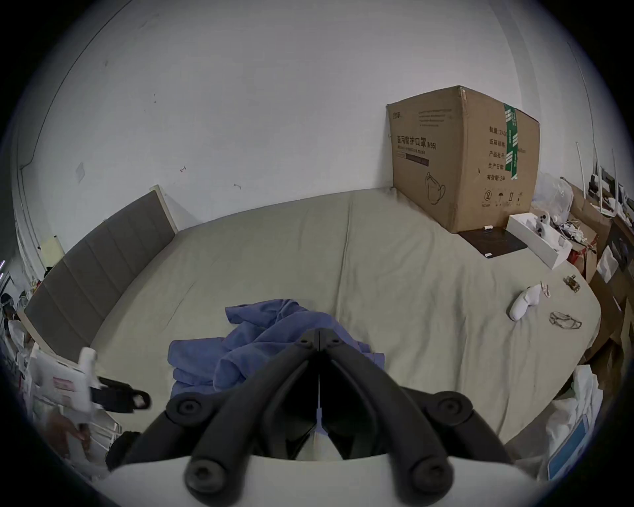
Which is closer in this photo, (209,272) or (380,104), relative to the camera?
(209,272)

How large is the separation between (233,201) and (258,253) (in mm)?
616

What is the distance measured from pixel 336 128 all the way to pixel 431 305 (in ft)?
3.121

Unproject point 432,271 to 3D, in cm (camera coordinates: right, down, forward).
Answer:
(29.5, 4.4, 42.2)

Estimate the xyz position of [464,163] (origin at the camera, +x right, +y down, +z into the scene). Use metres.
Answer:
(0.452, -0.276, 0.412)

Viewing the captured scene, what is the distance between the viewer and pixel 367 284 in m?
0.433

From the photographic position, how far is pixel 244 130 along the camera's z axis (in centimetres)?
83.3

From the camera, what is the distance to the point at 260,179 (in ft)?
3.281

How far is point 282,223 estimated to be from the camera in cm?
81.4

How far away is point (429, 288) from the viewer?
0.380m

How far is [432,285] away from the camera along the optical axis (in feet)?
1.261

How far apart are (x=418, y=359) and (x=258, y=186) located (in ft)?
3.568

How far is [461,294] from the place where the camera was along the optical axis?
1.117 ft

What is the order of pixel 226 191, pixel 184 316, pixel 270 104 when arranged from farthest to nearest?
pixel 226 191, pixel 270 104, pixel 184 316

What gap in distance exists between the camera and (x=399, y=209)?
2.421 feet

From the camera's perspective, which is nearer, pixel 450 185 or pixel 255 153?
pixel 450 185

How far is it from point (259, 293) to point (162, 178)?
1.160 meters

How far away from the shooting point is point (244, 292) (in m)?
0.478

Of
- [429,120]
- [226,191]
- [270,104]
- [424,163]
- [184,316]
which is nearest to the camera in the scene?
[184,316]

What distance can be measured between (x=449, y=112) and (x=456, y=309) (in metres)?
0.575

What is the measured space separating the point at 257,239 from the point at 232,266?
0.173 meters

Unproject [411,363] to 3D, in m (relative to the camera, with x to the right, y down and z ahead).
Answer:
(0.161, 0.186, 0.256)

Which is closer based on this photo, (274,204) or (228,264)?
(228,264)
